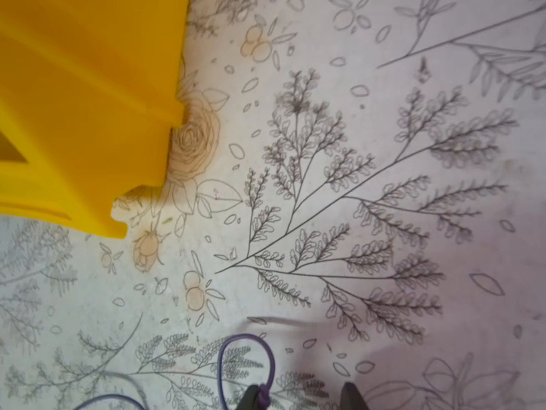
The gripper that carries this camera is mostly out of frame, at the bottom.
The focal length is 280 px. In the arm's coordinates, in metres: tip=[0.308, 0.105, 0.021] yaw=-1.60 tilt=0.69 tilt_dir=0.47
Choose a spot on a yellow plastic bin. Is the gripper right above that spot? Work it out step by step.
Yellow plastic bin: at (43, 107)
Spot straight below the gripper: (314, 390)
Error right in the image ≈ -0.065 m
Error up in the image ≈ 0.085 m
Image right, in the arm's axes = (cos(yaw), sin(yaw)) = (cos(-1.60), sin(-1.60)) = (-0.029, -1.000)
Image up, in the arm's axes = (-sin(yaw), cos(yaw)) = (1.000, -0.029)
Move = error right × image right + error up × image up = -0.065 × (-0.029, -1.000) + 0.085 × (1.000, -0.029) = (0.087, 0.063) m
Target = tip + move = (0.308, 0.105) + (0.087, 0.063) = (0.395, 0.168) m
Length of the move = √(0.087² + 0.063²) = 0.107 m
Lined up (within 0.02 m)? 0.107 ≥ 0.02, so no
